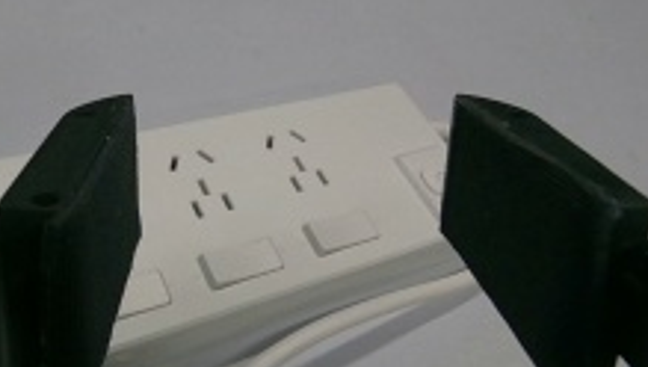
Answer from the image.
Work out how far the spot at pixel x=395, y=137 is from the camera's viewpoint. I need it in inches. about 11.7 in
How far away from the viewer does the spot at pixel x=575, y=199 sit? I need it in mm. about 84 mm
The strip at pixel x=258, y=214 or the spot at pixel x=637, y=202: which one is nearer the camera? the spot at pixel x=637, y=202
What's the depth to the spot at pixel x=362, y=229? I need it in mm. about 257 mm
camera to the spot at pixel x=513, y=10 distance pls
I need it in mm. about 447 mm
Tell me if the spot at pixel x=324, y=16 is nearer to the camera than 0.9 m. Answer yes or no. yes
